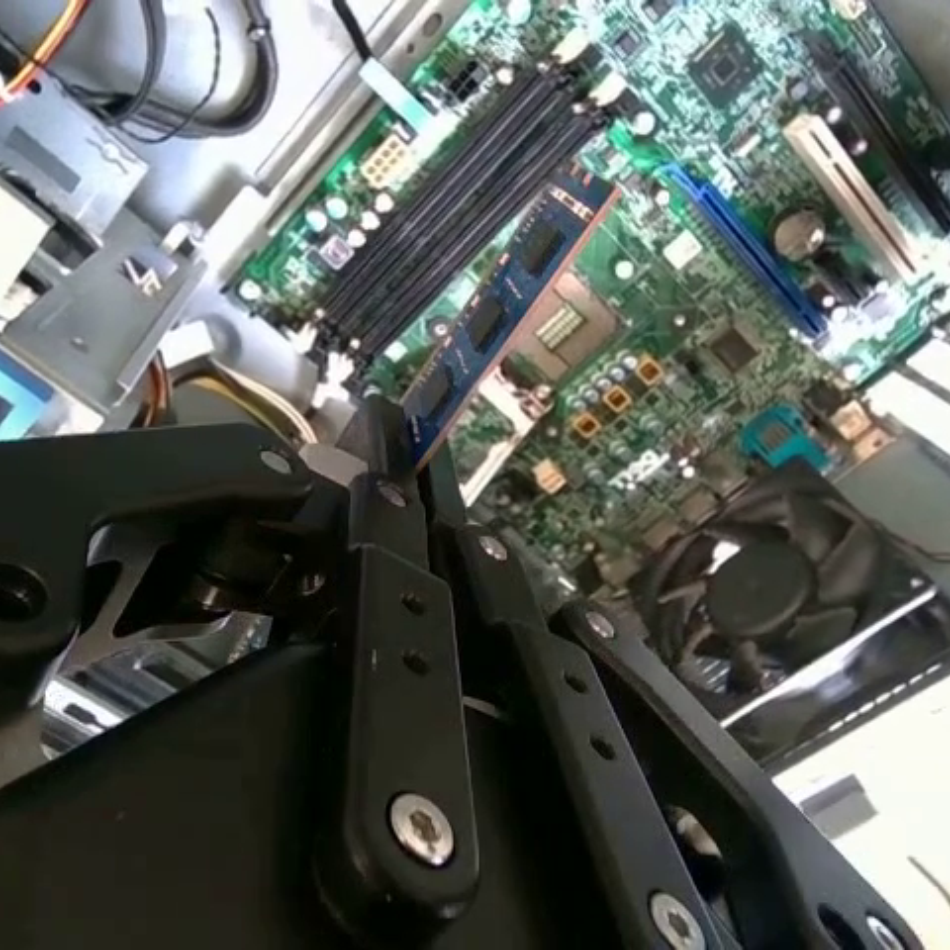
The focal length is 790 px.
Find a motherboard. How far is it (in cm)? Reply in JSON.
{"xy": [800, 218], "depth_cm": 31.9}
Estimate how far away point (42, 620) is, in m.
0.070
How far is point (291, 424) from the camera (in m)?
0.367
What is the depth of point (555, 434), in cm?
37.4
